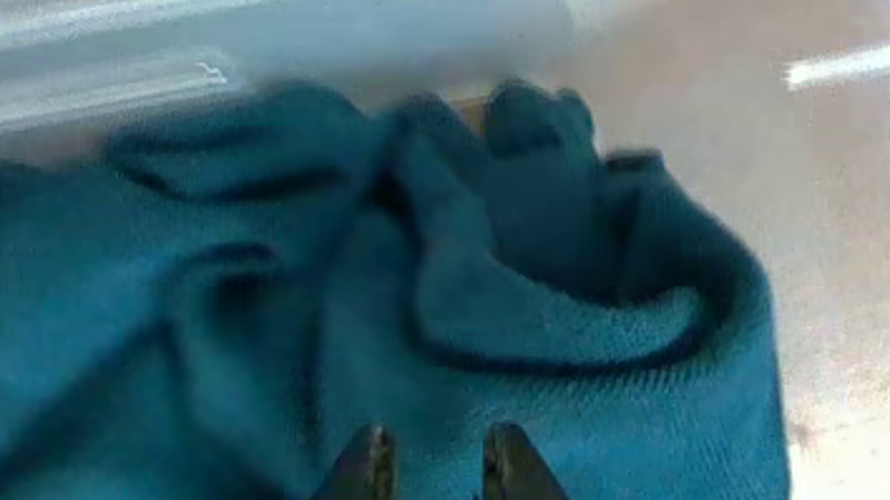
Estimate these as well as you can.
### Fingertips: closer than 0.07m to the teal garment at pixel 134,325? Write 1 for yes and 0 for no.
0

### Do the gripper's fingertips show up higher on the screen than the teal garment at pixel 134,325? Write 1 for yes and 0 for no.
0

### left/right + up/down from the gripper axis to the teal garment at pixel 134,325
left 0.071m / down 0.040m

